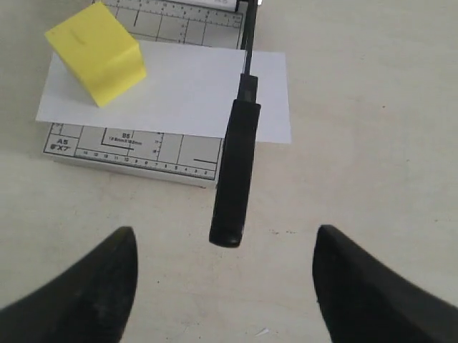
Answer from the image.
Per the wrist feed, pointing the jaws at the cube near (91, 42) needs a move up.
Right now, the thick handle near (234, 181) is 0.08 m from the gripper tips.
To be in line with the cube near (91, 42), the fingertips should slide 0.12 m to the left.
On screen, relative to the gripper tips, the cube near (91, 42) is higher.
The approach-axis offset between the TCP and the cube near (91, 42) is 0.24 m.
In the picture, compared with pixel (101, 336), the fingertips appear higher.
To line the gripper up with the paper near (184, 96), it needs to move 0.04 m to the left.
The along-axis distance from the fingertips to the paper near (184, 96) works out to 0.28 m.
